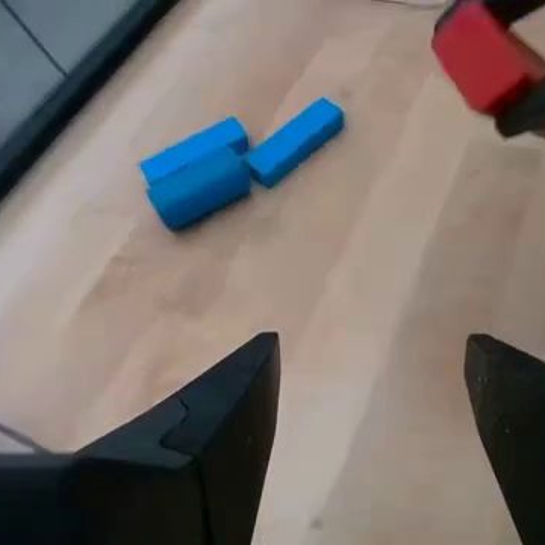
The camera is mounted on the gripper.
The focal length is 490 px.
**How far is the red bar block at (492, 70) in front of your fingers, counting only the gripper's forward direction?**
0.032 m

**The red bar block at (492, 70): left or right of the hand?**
right

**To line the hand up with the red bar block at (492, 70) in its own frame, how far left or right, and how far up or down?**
right 0.030 m, up 0.062 m

